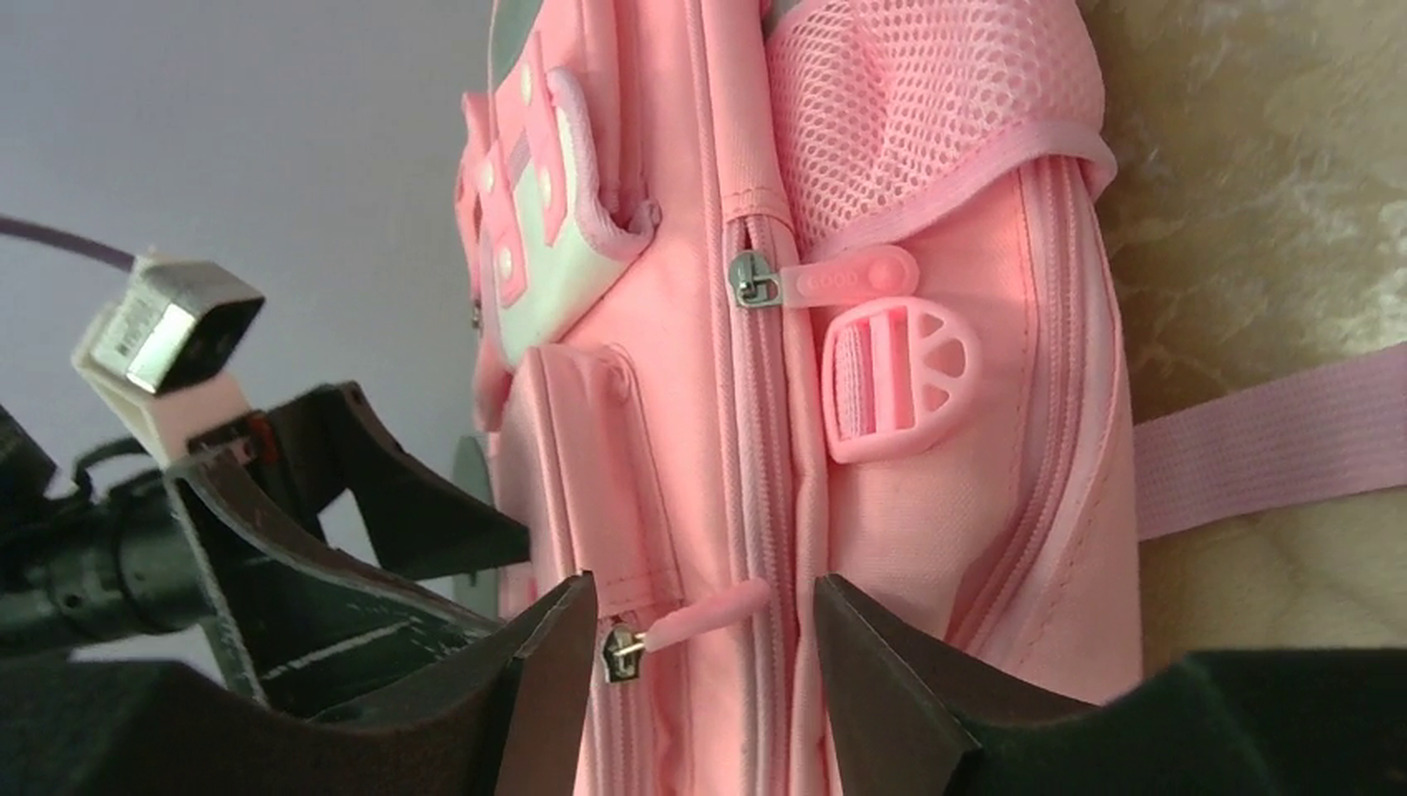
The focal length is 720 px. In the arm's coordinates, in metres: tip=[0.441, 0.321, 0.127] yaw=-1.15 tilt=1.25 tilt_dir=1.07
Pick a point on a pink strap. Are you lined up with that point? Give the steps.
Pink strap: at (1291, 443)
Spot straight below the gripper: (779, 578)
Error right in the picture ≈ 0.058 m
Error up in the picture ≈ 0.028 m
Picture right, in the arm's axes = (cos(yaw), sin(yaw)) = (cos(-1.15), sin(-1.15)) = (0.408, -0.913)
Picture up, in the arm's axes = (-sin(yaw), cos(yaw)) = (0.913, 0.408)
Move = error right · picture right + error up · picture up = 0.058 · (0.408, -0.913) + 0.028 · (0.913, 0.408) = (0.049, -0.042) m
Goal = tip + move = (0.441, 0.321) + (0.049, -0.042) = (0.490, 0.279) m
Length of the move = √(0.049² + (-0.042)²) = 0.065 m
Lined up (within 0.02 m)? 0.065 ≥ 0.02, so no
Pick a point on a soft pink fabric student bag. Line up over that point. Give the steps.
Soft pink fabric student bag: at (803, 388)
Spot straight below the gripper: (779, 578)
Error right in the picture ≈ 0.000 m
Error up in the picture ≈ 0.042 m
Picture right, in the arm's axes = (cos(yaw), sin(yaw)) = (cos(-1.15), sin(-1.15)) = (0.408, -0.913)
Picture up, in the arm's axes = (-sin(yaw), cos(yaw)) = (0.913, 0.408)
Move = error right · picture right + error up · picture up = 0.000 · (0.408, -0.913) + 0.042 · (0.913, 0.408) = (0.038, 0.017) m
Goal = tip + move = (0.441, 0.321) + (0.038, 0.017) = (0.479, 0.338) m
Length of the move = √(0.038² + 0.017²) = 0.042 m
Lined up before the move (within 0.02 m)? 0.042 ≥ 0.02, so no
